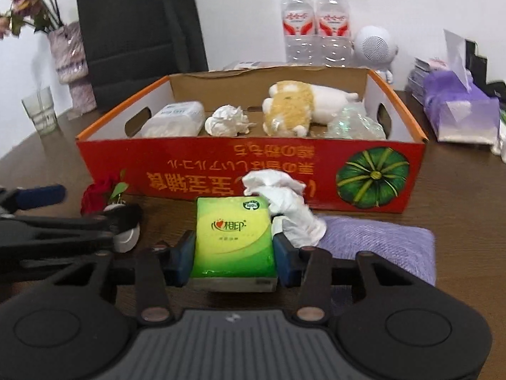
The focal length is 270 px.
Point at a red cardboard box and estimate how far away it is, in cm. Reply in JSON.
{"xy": [345, 175], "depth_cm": 18.6}
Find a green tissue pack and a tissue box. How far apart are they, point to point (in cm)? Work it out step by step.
Green tissue pack: at (234, 258), depth ≈ 12.3 cm
Tissue box: at (447, 112), depth ≈ 24.5 cm
Gap in the image plane ≈ 29.3 cm
Depth gap = 24.5 - 12.3 = 12.2 cm
Straight-line distance = √(gap in the image plane² + depth gap²) = √(29.3² + 12.2²) = 31.7 cm
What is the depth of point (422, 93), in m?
0.357
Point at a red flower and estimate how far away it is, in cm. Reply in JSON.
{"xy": [96, 196], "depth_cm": 19.3}
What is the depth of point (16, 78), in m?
0.771
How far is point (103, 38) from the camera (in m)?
0.460
